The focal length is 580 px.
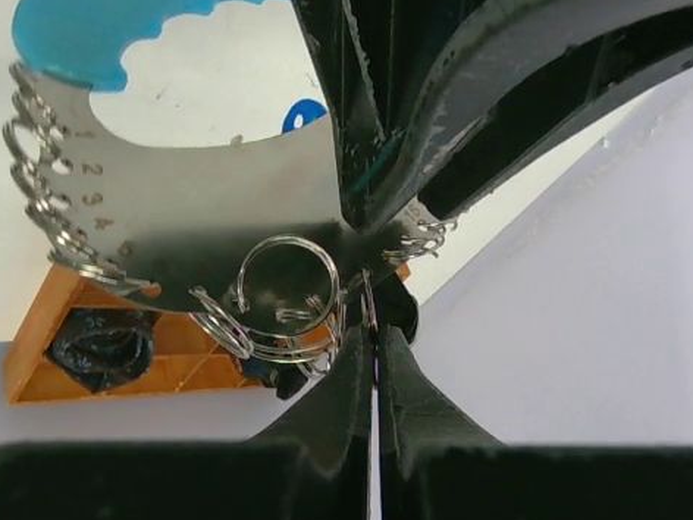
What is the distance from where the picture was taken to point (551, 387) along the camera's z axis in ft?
2.387

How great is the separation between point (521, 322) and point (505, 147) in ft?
2.244

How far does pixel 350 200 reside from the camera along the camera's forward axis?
141mm

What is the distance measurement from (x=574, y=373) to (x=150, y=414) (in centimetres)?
51.6

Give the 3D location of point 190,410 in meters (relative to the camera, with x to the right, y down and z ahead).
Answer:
(-0.188, 0.182, 0.702)

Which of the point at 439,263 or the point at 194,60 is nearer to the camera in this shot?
the point at 194,60

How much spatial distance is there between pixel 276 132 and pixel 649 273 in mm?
456

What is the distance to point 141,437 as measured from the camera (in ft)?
2.124

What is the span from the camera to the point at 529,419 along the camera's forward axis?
0.749 meters

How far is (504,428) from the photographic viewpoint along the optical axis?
0.779 m

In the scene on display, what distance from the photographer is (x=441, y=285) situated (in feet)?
2.763

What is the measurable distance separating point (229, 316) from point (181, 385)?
1.929ft

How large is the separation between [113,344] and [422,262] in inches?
15.59

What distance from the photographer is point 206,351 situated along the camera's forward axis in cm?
63.0

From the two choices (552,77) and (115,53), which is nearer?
(552,77)

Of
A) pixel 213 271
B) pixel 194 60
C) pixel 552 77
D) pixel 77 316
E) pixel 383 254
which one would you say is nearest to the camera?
pixel 552 77

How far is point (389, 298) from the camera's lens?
0.506ft

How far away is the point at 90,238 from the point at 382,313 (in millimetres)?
71

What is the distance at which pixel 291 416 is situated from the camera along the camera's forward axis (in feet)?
0.289

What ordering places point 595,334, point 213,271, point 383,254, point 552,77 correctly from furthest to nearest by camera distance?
point 595,334, point 383,254, point 213,271, point 552,77

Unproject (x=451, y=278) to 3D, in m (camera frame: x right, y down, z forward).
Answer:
(0.155, 0.027, 0.839)

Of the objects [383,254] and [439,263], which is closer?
[383,254]

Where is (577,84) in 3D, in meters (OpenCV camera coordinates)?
(0.041, -0.031, 0.100)
